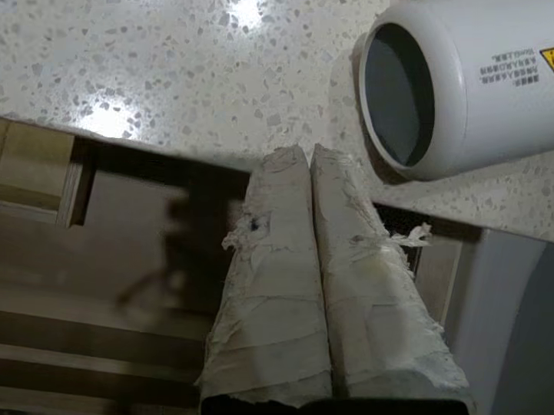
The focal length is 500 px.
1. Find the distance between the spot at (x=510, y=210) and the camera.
Around 0.231 m.
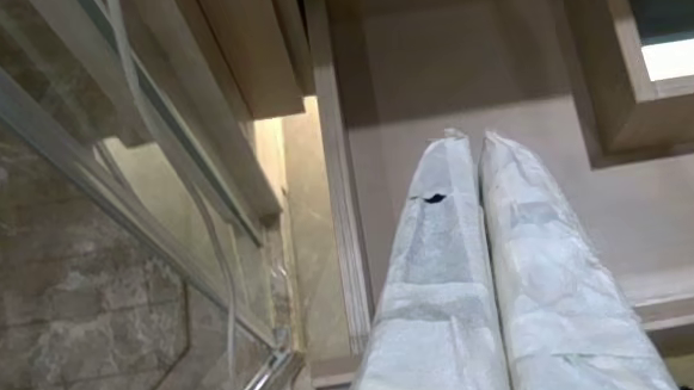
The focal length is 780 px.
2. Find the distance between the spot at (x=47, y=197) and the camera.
Around 0.947 m.
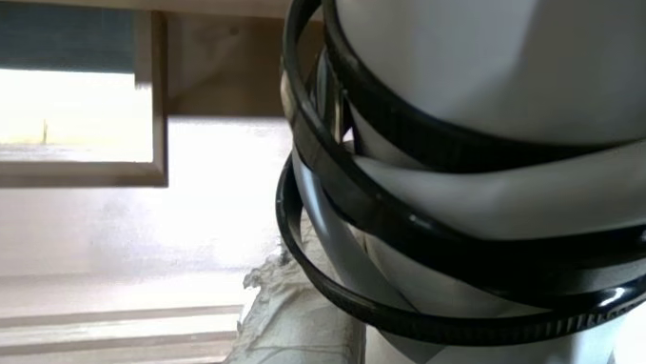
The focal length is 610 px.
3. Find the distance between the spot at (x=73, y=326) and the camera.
Around 0.664 m.
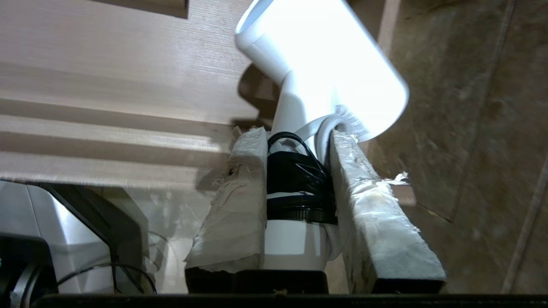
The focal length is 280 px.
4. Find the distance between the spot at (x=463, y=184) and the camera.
Around 0.321 m.
